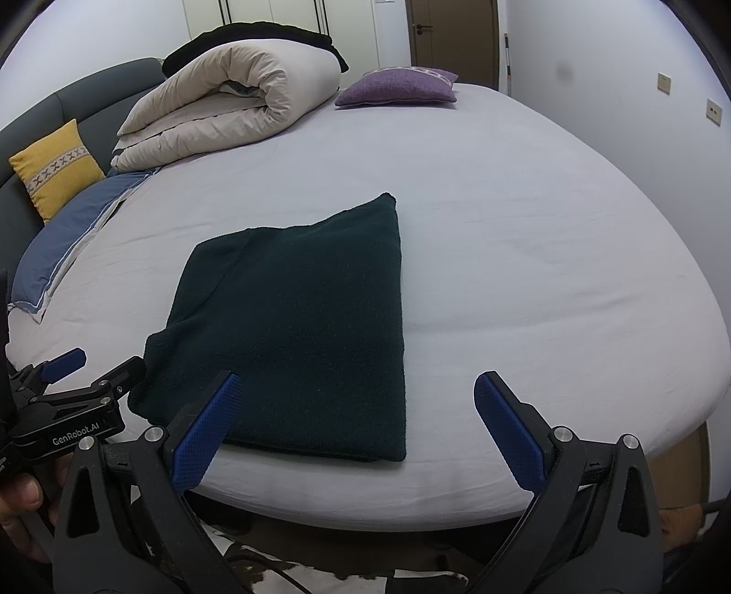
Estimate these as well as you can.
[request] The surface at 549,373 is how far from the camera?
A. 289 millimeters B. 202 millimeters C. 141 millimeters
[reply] B
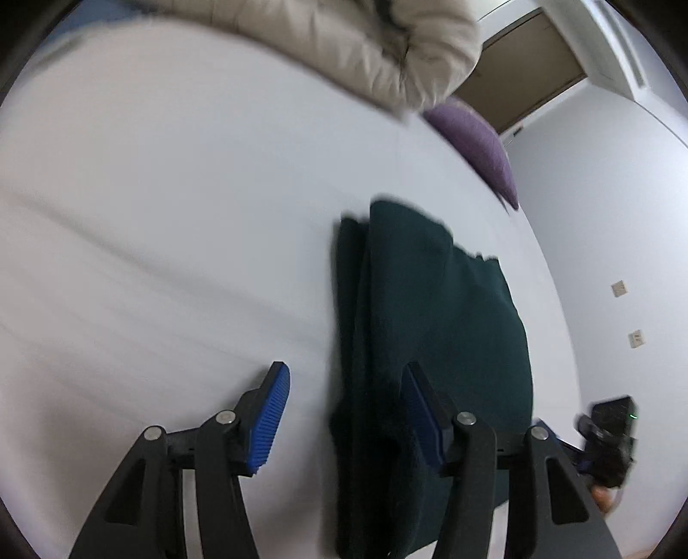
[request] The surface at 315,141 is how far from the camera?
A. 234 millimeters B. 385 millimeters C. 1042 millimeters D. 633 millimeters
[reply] A
